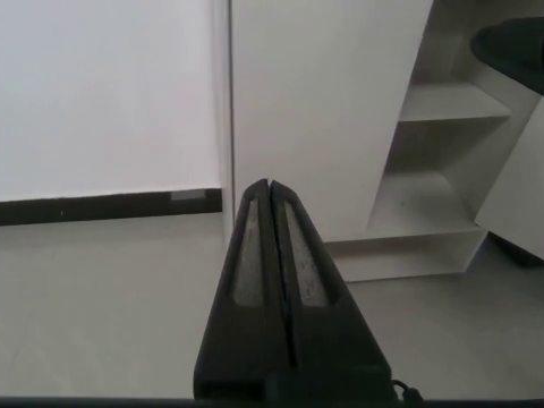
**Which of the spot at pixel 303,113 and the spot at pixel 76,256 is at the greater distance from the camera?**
spot at pixel 76,256

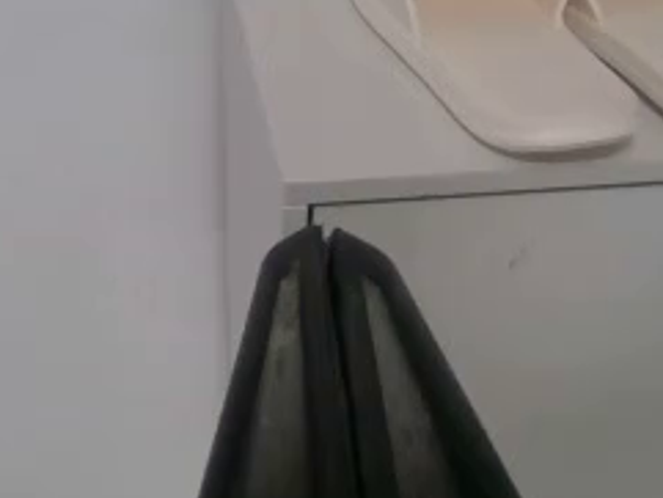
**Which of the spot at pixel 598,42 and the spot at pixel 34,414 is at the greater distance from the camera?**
spot at pixel 34,414

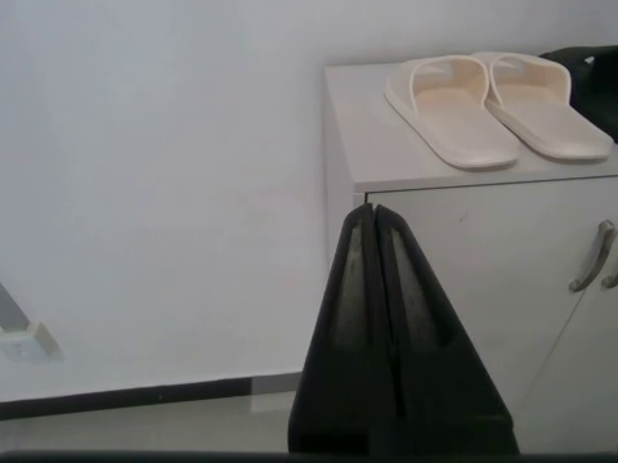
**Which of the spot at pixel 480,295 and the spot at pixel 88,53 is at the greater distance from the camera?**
spot at pixel 88,53

